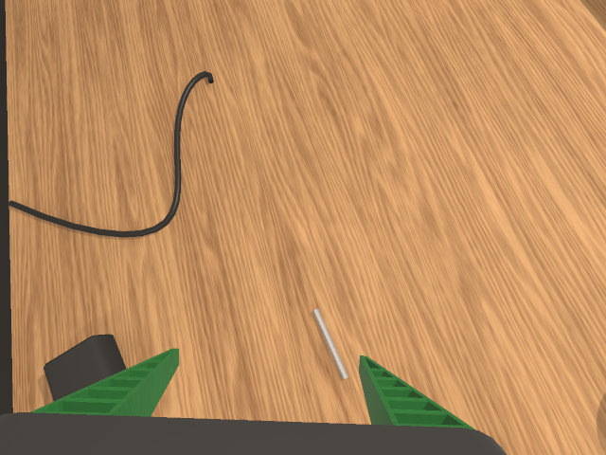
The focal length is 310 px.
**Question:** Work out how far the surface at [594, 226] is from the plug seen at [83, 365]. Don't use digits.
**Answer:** Thirty-seven centimetres.

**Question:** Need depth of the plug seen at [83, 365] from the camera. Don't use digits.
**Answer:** Twenty centimetres.

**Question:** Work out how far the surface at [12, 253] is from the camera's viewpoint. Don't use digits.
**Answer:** Twenty-five centimetres.

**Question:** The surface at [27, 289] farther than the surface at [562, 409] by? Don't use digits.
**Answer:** Five centimetres.

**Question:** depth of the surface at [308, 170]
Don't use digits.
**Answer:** Twenty-six centimetres.

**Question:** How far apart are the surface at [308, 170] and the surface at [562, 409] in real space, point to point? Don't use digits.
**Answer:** Twenty-four centimetres.

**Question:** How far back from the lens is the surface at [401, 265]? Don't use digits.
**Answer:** Twenty-three centimetres.

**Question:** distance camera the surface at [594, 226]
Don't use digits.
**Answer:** Twenty-three centimetres.

